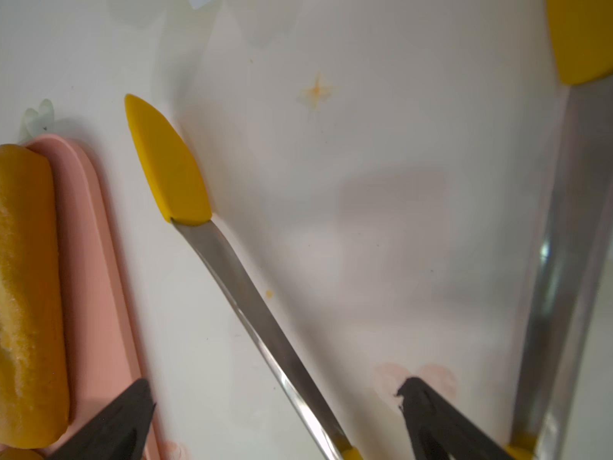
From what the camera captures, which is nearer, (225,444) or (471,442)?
(471,442)

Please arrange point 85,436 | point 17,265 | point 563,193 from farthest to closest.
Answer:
point 17,265, point 563,193, point 85,436

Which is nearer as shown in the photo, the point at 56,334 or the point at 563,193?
the point at 563,193

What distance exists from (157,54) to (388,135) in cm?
14.5

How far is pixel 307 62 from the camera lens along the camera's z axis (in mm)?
134

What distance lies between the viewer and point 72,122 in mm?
173

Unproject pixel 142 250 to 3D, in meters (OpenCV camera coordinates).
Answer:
(-0.113, 0.013, 0.164)

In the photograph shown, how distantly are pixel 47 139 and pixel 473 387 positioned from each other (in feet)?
0.944

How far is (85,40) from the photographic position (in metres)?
0.165

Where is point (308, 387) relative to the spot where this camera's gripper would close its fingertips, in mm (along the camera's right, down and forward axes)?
(11, 22, 40)

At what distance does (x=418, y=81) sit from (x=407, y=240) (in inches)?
2.62

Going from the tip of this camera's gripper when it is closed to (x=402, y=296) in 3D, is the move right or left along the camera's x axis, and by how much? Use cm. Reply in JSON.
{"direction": "right", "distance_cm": 5.6}

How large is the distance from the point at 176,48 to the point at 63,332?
19.5 cm

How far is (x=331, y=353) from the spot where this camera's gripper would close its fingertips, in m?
0.053

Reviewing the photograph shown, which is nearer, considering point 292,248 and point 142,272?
point 292,248

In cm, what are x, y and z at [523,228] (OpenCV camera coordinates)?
(8.9, 0.0, 11.9)

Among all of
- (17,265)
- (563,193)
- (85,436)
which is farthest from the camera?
(17,265)

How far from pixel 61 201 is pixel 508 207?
0.270 metres

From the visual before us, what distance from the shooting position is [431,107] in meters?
0.124

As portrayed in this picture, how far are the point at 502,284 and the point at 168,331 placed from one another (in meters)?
0.187

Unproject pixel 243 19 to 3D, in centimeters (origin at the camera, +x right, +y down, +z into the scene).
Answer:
(-3.5, -10.6, 14.0)

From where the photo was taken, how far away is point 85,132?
170 mm

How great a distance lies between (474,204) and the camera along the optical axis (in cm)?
12.2

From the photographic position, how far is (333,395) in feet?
0.461

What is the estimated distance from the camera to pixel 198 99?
0.148 metres

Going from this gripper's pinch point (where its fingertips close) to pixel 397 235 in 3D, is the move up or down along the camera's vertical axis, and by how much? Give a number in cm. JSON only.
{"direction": "up", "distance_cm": 5.1}

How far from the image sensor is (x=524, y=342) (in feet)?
0.394
